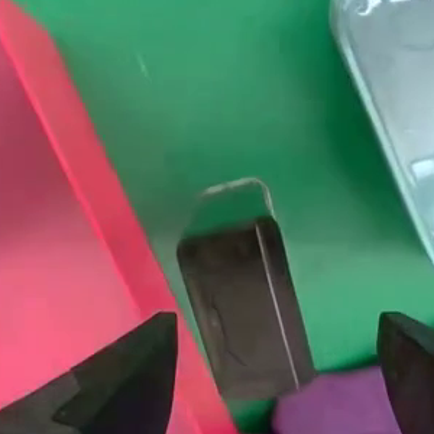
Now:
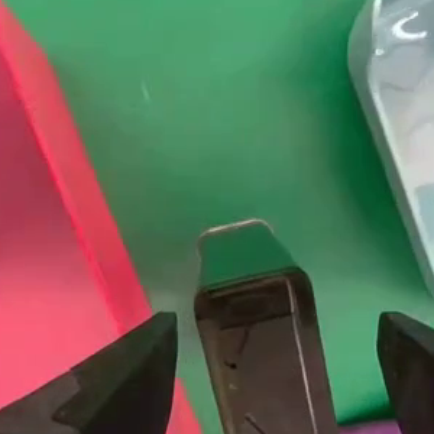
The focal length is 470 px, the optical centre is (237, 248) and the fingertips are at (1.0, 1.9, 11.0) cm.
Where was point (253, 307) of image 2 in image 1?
[229, 255]
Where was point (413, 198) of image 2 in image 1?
[397, 154]
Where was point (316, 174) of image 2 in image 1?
[306, 134]
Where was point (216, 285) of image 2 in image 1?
[195, 234]
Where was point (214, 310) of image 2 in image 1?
[194, 258]
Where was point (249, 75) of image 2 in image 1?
[239, 43]
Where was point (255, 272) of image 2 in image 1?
[230, 222]
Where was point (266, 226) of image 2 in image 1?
[261, 184]
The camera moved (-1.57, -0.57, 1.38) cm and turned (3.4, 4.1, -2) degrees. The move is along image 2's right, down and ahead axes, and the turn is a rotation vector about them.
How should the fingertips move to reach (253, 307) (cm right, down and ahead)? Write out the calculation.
Match in image 1: (229, 255)
Lens distortion: small
Without the rotation = (229, 255) rotated by (-3.4, -4.1, 2) degrees = (194, 282)
Shift in x = 194 − 253 = -59 px
Pixels from centre = 194 − 237 = -43 px
Depth = (focal length × move right − pixels from centre × move ahead) / shift = (470 × (-1.57) − (-43) × 1.38) / (-59) = (-737.9 − (-59.34)) / (-59) = -678.56 / (-59) = 11.5 cm
Right of the camera = (x − centre x) × depth / focal length = (253 − 237) × 11.5 / 470 = 0.4 cm
Down from the camera = (y − centre y) × depth / focal length = (307 − 248) × 11.5 / 470 = 1.4 cm
From the fingertips = (right, down, depth) − fingertips = (0.4, 1.4, 11.5) − (1.0, 1.9, 11.0) = (-0.6, -0.5, 0.5) cm
Would closing now pinch that exact spot? maybe
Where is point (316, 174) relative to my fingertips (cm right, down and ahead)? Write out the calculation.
Match in image 1: (306, 134)
Lens distortion: small
Without the rotation = (306, 134) rotated by (-3.4, -4.1, 2) degrees = (275, 166)
Shift in x = 275 − 316 = -41 px
Pixels from centre = 275 − 237 = 38 px
Depth = (focal length × move right − pixels from centre × move ahead) / shift = (470 × (-1.57) − 38 × 1.38) / (-41) = (-737.9 − 52.44) / (-41) = -790.34 / (-41) = 19.3 cm
Right of the camera = (x − centre x) × depth / focal length = (316 − 237) × 19.3 / 470 = 3.2 cm
Down from the camera = (y − centre y) × depth / focal length = (174 − 248) × 19.3 / 470 = -3.0 cm
From the fingertips = (right, down, depth) − fingertips = (3.2, -3.0, 19.3) − (1.0, 1.9, 11.0) = (2.2, -4.9, 8.3) cm
Would closing now pinch that exact spot? no
